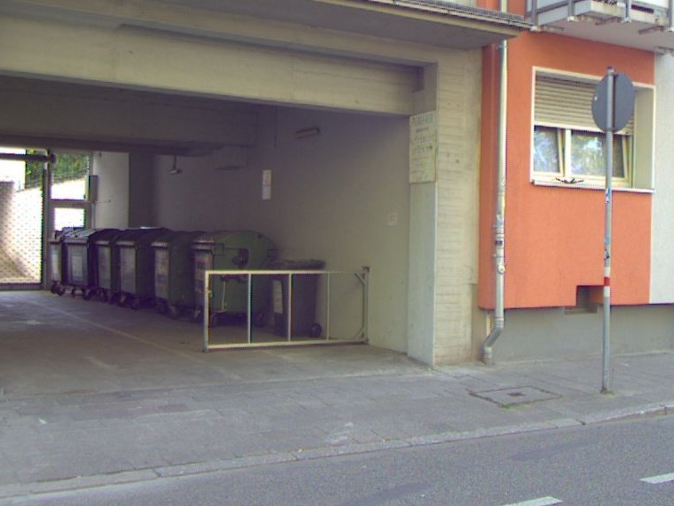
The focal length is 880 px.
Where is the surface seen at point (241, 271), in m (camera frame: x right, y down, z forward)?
(-1.44, 0.26, 13.25)

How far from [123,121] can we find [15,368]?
5.73 meters

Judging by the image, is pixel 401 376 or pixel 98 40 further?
pixel 401 376

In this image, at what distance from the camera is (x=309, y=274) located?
12.3 meters

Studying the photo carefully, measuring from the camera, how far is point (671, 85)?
11.8m

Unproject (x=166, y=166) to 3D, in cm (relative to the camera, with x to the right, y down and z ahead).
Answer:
(-350, -172, 1802)

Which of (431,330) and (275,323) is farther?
(275,323)

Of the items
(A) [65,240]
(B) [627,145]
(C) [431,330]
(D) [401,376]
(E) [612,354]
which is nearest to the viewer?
(D) [401,376]

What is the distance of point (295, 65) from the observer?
31.9 ft

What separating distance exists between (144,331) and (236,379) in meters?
3.25

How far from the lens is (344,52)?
1004 cm

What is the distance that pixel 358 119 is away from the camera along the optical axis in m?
11.7

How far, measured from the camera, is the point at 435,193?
33.0 ft

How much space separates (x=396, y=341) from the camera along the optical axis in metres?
10.9

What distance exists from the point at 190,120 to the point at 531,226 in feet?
19.8

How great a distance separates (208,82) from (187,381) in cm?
302

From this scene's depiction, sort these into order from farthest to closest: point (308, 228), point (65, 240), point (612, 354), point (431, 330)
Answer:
point (65, 240), point (308, 228), point (612, 354), point (431, 330)

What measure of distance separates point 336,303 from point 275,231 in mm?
2154

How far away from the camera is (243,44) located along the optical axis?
9.37 m

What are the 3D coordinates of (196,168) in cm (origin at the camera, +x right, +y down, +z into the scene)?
(-269, -154, 1678)

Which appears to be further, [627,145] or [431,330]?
[627,145]

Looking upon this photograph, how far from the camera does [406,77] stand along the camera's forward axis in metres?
10.5

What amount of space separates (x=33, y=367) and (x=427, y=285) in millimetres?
4316
